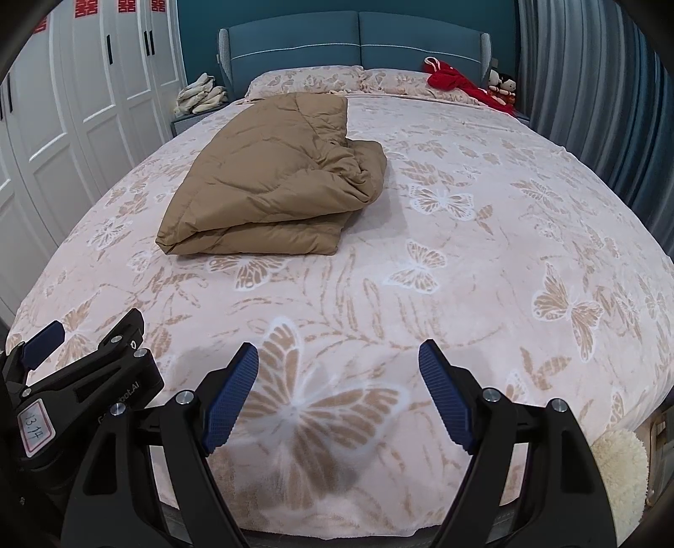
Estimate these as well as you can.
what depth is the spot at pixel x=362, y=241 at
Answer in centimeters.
Maybe 29.2 cm.
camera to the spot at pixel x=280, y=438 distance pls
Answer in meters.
About 0.154 m from the camera.
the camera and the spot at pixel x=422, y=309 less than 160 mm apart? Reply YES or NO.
NO
